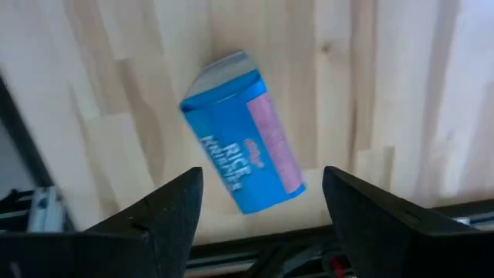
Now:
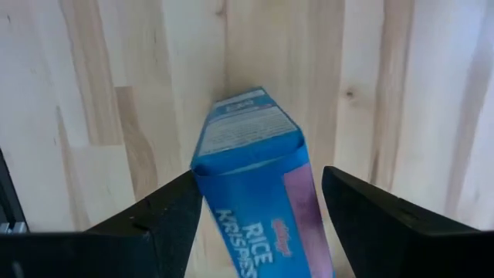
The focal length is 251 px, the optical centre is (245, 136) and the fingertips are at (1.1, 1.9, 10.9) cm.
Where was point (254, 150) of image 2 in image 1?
[224, 88]
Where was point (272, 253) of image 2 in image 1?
[249, 166]
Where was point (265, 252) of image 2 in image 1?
[243, 166]
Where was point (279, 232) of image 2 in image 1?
[251, 148]
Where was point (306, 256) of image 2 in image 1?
[275, 166]
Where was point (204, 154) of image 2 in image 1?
[188, 98]
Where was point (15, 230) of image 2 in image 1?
[47, 195]
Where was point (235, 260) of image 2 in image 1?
[223, 177]
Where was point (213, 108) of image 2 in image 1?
[201, 72]
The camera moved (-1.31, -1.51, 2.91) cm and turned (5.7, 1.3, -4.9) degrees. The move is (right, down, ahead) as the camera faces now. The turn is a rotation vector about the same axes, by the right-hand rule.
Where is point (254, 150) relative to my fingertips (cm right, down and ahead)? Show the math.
Same point in image 1: (224, 88)
Lens distortion: small
With the camera's turn undone = (224, 88) rotated by (-5.7, -1.3, 4.9) degrees = (222, 112)
Shift in y = 112 - 150 = -38 px
Pixels from centre = 112 - 136 = -24 px
Depth = (focal length × move down - pixels from centre × move ahead) / shift = (251 × (-1.51) - (-24) × 2.91) / (-38) = (-379.01 - (-69.84)) / (-38) = -309.17 / (-38) = 8.1 cm
Right of the camera = (x - centre x) × depth / focal length = (254 - 245) × 8.1 / 251 = 0.3 cm
Down from the camera = (y - centre y) × depth / focal length = (150 - 136) × 8.1 / 251 = 0.5 cm
From the fingertips = (right, down, depth) - fingertips = (0.3, 0.5, 8.1) - (1.1, 1.9, 10.9) = (-0.8, -1.4, -2.8) cm
Between the fingers? no
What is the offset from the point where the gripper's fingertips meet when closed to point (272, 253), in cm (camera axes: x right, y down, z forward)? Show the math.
Same point in image 1: (249, 166)
Lens distortion: small
With the camera's turn undone = (249, 166) rotated by (-5.7, -1.3, 4.9) degrees = (240, 192)
Shift in y = 192 - 253 = -61 px
Pixels from centre = 192 - 136 = 56 px
Depth = (focal length × move down - pixels from centre × move ahead) / shift = (251 × (-1.51) - 56 × 2.91) / (-61) = (-379.01 - 162.96) / (-61) = -541.97 / (-61) = 8.9 cm
Right of the camera = (x - centre x) × depth / focal length = (272 - 245) × 8.9 / 251 = 1.0 cm
Down from the camera = (y - centre y) × depth / focal length = (253 - 136) × 8.9 / 251 = 4.1 cm
From the fingertips = (right, down, depth) - fingertips = (1.0, 4.1, 8.9) - (1.1, 1.9, 10.9) = (-0.1, 2.2, -2.0) cm
Between the fingers? maybe
